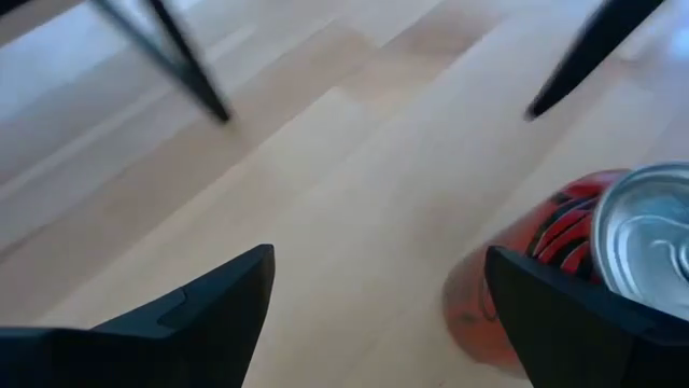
(1) Is `depth(the red can at (472, 324)) - depth(the silver can at (651, 215))` positive or negative?
Solution: positive
(2) If the picture were rotated 90 degrees to the left, would the silver can at (651, 215) sit above or below the red can at (472, 324)?
Solution: above
(3) Packing a shelf left to right in the order shown in the photo, does the red can at (472, 324) go in after or before the silver can at (651, 215)?
Solution: before
(4) If the camera's view of one object were obstructed by the other after lining them up, which would be getting obstructed, the red can at (472, 324) or the silver can at (651, 215)?
Solution: the red can
